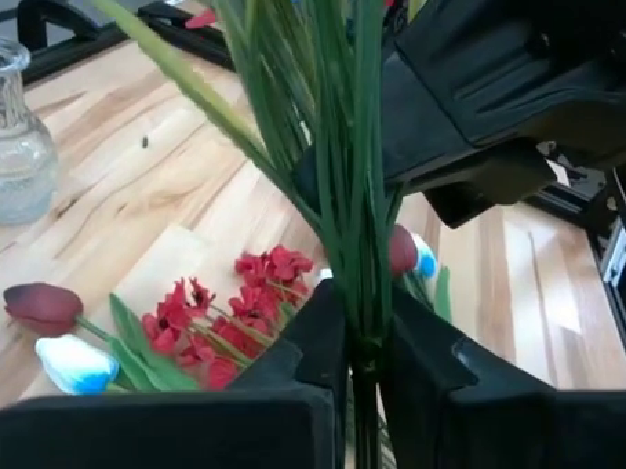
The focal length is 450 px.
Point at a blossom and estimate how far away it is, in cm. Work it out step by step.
Position in the image: (80, 366)
Edges: (34, 344), (107, 384)
Size in pixels = √((107 − 34)² + (384 − 344)²) = 83 px
True size ≈ 4.9 cm
Distance from the camera = focal length × true size / size in pixels = 450 × 4.9 / 83 = 26.6 cm
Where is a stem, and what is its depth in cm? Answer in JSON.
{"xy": [83, 322], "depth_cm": 31.3}
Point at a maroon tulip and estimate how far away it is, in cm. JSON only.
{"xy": [43, 305], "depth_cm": 29.0}
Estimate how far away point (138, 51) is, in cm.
60.9
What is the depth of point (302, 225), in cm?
46.9
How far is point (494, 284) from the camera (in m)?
0.50
